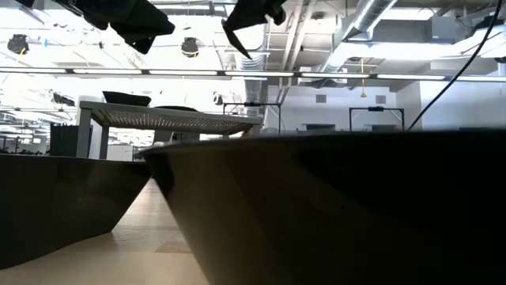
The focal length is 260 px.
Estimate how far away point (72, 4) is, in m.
0.28
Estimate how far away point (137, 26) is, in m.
0.31
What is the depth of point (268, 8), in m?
0.45
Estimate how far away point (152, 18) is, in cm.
27.7
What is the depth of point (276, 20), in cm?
49.4
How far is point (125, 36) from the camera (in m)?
0.32
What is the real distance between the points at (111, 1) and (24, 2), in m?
0.15
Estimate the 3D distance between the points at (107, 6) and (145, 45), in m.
0.12
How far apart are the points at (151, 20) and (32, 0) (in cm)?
19.6
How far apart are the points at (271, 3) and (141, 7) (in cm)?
22.1
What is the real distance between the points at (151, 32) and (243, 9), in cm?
20.0
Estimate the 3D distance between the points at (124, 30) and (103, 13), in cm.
4.4
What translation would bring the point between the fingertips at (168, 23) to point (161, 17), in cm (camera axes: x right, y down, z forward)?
-0.3, -0.1, -1.2
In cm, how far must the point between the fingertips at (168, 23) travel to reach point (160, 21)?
1.3
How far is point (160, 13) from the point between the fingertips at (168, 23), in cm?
1.3
